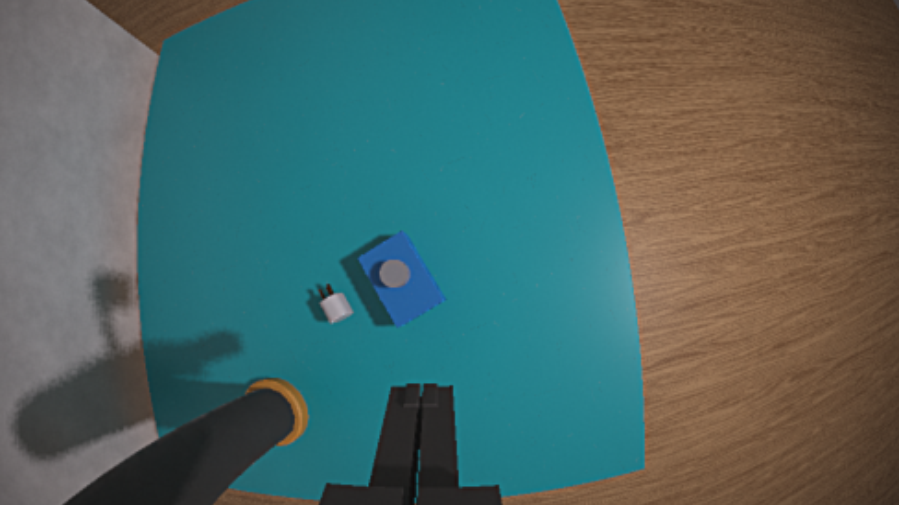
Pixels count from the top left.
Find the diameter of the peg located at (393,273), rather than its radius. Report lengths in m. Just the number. 0.029
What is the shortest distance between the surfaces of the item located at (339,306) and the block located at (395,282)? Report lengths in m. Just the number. 0.043
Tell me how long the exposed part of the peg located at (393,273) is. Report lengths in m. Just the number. 0.016
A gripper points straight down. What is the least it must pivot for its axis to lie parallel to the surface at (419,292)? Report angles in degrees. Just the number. 90
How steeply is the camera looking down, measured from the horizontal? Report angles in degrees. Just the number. 83
